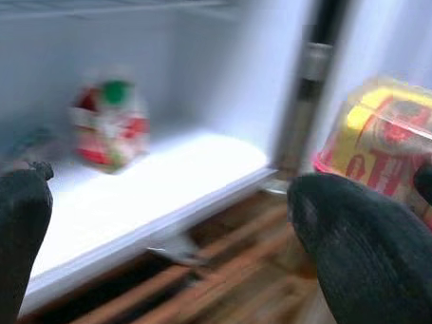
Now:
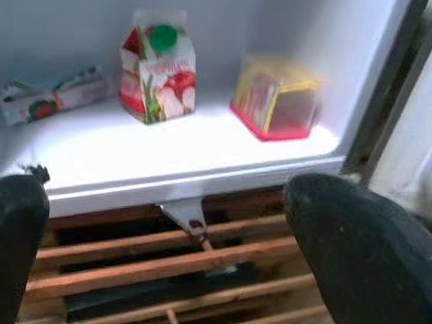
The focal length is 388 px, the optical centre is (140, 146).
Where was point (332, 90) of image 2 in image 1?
[255, 113]
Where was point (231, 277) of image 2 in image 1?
hidden
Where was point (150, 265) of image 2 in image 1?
[168, 308]
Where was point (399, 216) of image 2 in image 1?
on the gripper
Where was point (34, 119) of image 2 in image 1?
hidden
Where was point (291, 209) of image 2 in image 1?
on the gripper
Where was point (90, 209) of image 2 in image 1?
[96, 272]
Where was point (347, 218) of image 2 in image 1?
on the gripper
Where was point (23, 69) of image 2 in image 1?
out of view
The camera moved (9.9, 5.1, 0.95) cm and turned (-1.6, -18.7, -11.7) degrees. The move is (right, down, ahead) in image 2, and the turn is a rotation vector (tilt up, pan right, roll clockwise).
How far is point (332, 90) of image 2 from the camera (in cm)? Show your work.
In image 1: (255, 113)
Lens distortion: small
Without the rotation = (255, 113) rotated by (1.6, 18.7, 11.7) degrees = (420, 138)
Shift in x = 420 − 332 = 88 px
Pixels from centre = 420 − 140 = 280 px
Depth = (focal length × move right − pixels from centre × move ahead) ÷ shift = (388 × 9.9 − 280 × 0.95) ÷ 88 = (3841.2 − 266) ÷ 88 = 3575.2 ÷ 88 = 40.6 cm
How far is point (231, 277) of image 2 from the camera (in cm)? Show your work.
In image 1: hidden, so can't triangulate
Depth ≈ 50.2 cm
